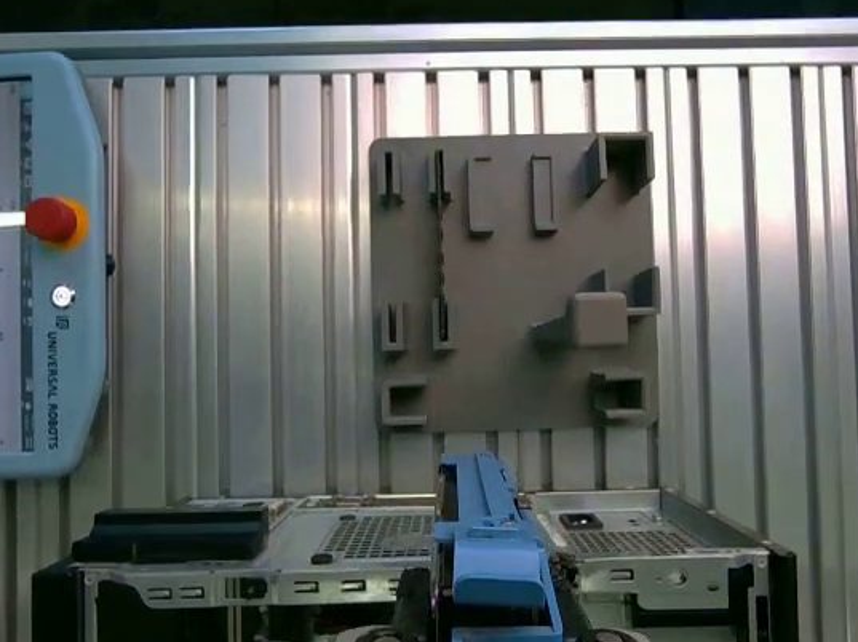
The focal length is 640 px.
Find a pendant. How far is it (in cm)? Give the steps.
Location: (15, 404)
Opposite edges: (21, 53), (21, 478)
Span in the image = 478 - 53 = 425 px
Real span ~ 29.1 cm
Depth = focal length * real span / span in the image = 640 * 29.1 / 425 = 43.8 cm
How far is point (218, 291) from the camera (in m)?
0.466
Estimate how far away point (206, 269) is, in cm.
46.6
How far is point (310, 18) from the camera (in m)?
1.292
